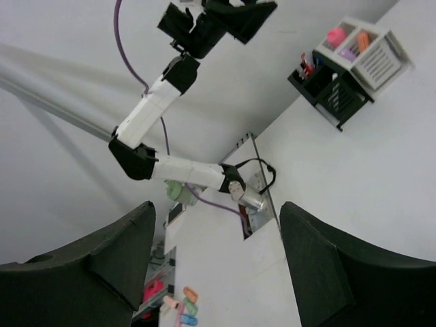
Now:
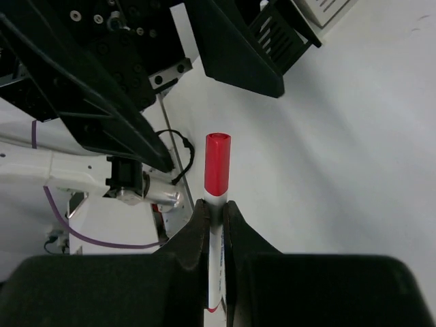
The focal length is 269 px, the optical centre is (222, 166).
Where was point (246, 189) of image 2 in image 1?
[315, 195]
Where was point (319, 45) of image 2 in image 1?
[373, 102]
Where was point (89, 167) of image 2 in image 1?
[210, 166]
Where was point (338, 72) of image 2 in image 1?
[385, 118]
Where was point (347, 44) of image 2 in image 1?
[392, 101]
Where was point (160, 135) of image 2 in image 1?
[251, 163]
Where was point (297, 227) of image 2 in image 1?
[352, 217]
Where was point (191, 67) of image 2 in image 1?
moved
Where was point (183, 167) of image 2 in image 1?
[267, 183]
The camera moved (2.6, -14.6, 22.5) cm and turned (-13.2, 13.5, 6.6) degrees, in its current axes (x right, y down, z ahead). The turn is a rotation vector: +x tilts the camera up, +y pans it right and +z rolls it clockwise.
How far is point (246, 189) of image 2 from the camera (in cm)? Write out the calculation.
Same point in image 1: (315, 195)
Lens distortion: small
Without the rotation = (315, 195) rotated by (13.2, -13.5, -6.6) degrees = (247, 126)
Parallax in y = 126 - 189 = -63 px
Pixels from centre = 126 - 166 = -40 px
Depth = (focal length * move down - pixels from centre * move ahead) / parallax = (269 * (-14.6) - (-40) * 22.5) / (-63) = (-3927.4 - (-900)) / (-63) = -3027.4 / (-63) = 48.1 cm
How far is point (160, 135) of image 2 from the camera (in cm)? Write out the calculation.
Same point in image 1: (251, 163)
Lens distortion: small
Without the rotation = (251, 163) rotated by (13.2, -13.5, -6.6) degrees = (183, 100)
Parallax in y = 100 - 135 = -35 px
Pixels from centre = 100 - 166 = -66 px
Depth = (focal length * move down - pixels from centre * move ahead) / parallax = (269 * (-14.6) - (-66) * 22.5) / (-35) = (-3927.4 - (-1485)) / (-35) = -2442.4 / (-35) = 69.8 cm
